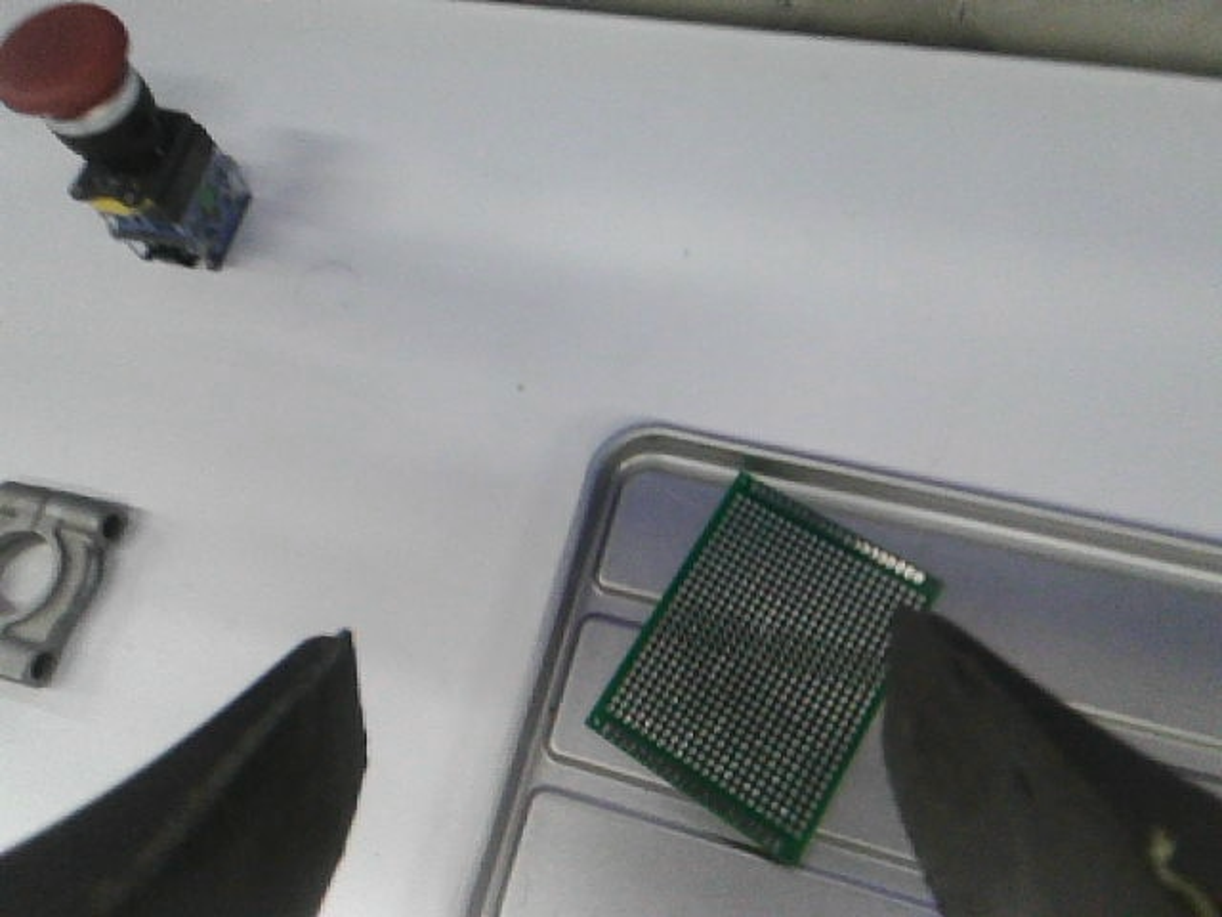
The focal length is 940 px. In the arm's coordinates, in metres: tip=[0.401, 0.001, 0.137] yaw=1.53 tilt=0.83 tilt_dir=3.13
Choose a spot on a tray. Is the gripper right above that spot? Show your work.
Tray: at (1104, 610)
Spot straight below the gripper: (649, 806)
Offset right in the picture ≈ 0.117 m
Offset up in the picture ≈ 0.045 m
Picture right, in the arm's axes = (cos(yaw), sin(yaw)) = (cos(1.53), sin(1.53)) = (0.041, 0.999)
Picture up, in the arm's axes = (-sin(yaw), cos(yaw)) = (-0.999, 0.041)
Move = offset right × picture right + offset up × picture up = 0.117 × (0.041, 0.999) + 0.045 × (-0.999, 0.041) = (-0.040, 0.119) m
Goal = tip + move = (0.401, 0.001) + (-0.040, 0.119) = (0.361, 0.120) m
Length of the move = √((-0.040)² + 0.119²) = 0.126 m
Lined up (within 0.02 m)? 0.126 ≥ 0.02, so no
